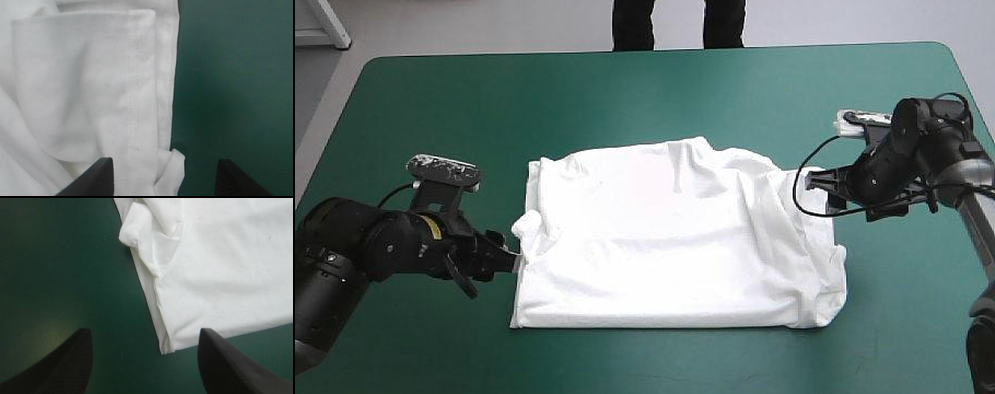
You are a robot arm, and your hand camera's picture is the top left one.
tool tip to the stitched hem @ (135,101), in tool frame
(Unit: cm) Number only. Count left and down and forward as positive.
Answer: (2.2, -1.2, 7.8)
